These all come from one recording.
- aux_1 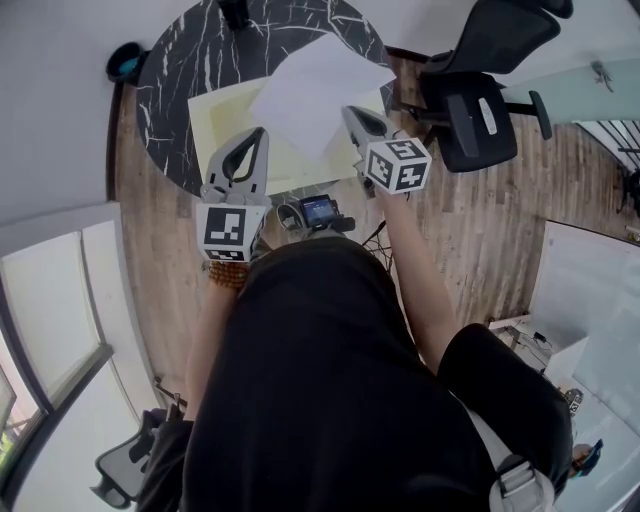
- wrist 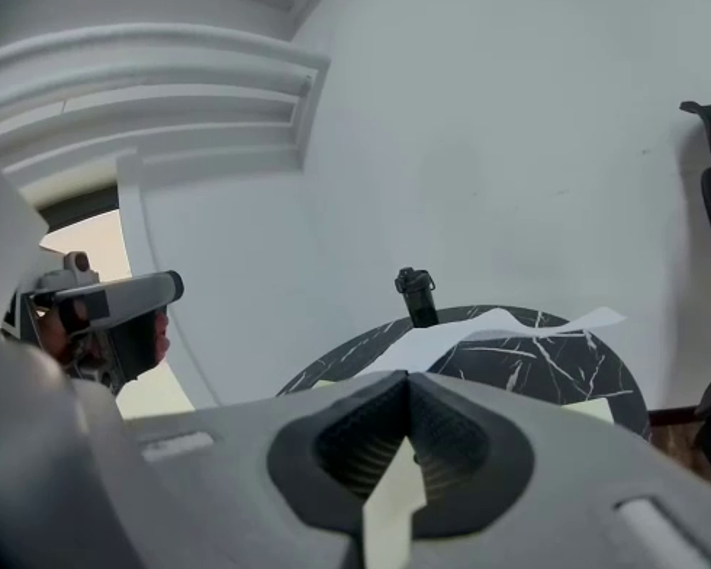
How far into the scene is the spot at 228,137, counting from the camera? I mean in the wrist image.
112.8cm.
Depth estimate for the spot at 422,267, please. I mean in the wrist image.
92.9cm.
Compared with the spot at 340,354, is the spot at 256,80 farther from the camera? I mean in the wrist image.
Yes.
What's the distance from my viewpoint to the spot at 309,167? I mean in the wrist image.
131.9cm.
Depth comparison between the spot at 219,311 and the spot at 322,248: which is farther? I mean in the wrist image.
The spot at 322,248.
